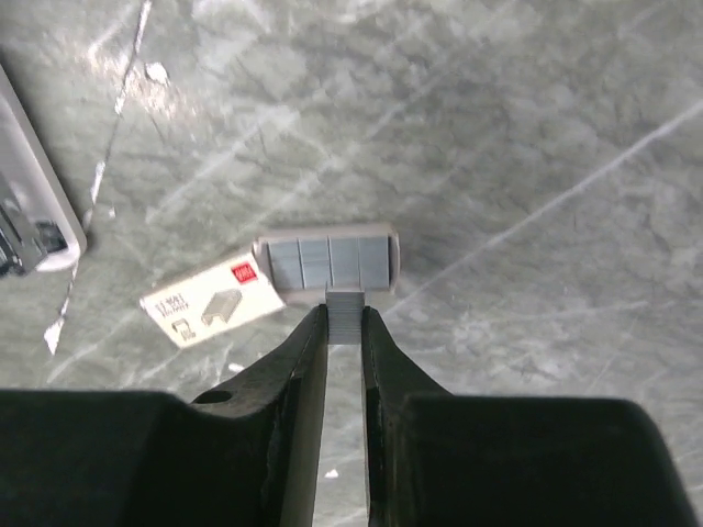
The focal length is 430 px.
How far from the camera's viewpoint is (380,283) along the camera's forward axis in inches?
7.45

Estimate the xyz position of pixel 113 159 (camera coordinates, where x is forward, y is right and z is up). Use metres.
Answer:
(0.167, -0.095, 0.039)

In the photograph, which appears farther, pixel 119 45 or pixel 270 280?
pixel 270 280

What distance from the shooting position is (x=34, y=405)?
0.034m

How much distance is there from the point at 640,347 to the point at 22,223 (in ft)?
0.974

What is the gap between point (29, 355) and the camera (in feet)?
0.697

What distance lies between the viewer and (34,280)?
191mm

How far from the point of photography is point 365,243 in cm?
18.0

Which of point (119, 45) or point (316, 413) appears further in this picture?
point (119, 45)

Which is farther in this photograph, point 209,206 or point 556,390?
point 556,390

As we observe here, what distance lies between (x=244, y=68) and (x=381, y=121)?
5.3cm

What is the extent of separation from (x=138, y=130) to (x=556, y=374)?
0.240 m

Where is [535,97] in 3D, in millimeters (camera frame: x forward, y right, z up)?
(165, 68, 63)

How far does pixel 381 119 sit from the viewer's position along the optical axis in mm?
165

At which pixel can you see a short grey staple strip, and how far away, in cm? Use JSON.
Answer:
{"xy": [345, 300], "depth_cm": 14.3}

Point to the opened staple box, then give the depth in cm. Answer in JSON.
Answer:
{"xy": [276, 275], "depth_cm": 18.6}

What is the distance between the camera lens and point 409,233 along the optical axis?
0.192 metres

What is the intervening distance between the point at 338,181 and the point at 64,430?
6.00 inches

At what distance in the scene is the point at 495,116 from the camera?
0.168 m
